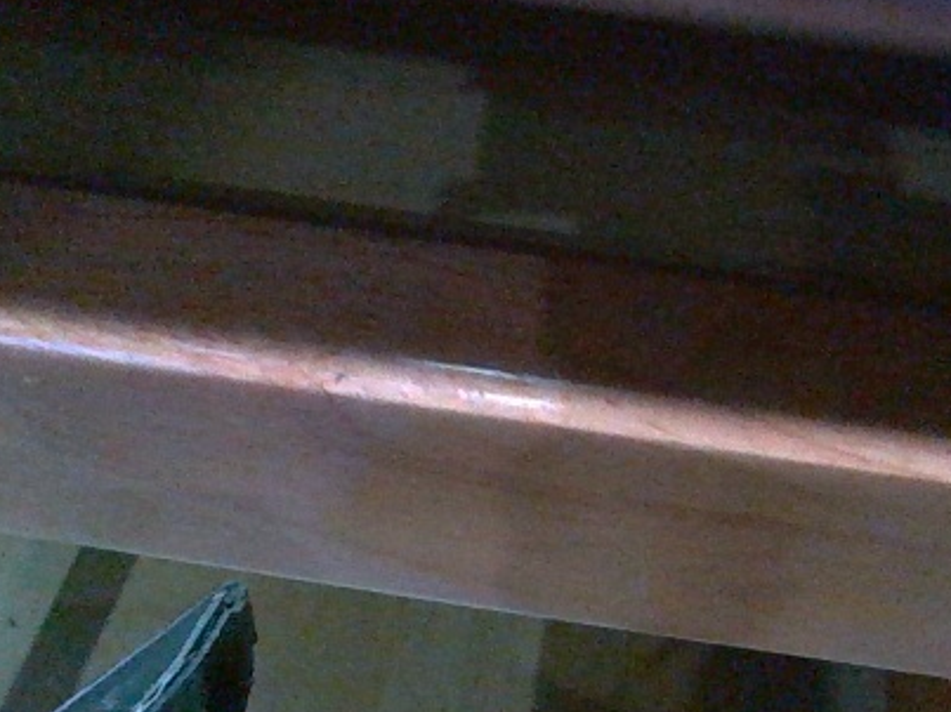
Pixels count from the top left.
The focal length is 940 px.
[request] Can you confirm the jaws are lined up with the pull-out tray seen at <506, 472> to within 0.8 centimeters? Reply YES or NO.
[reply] NO
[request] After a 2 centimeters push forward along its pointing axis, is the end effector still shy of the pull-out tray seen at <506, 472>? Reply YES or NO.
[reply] NO
